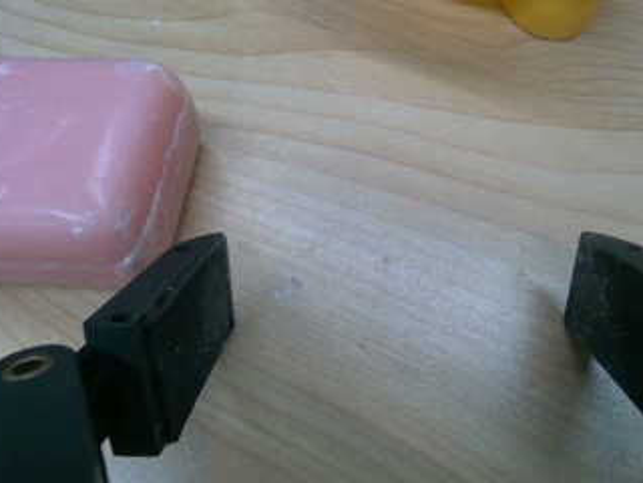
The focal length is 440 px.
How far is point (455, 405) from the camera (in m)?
0.09
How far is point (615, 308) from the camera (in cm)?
7.6
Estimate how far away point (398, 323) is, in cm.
10.1
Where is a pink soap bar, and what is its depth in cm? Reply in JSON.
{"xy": [69, 133], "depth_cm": 9.4}
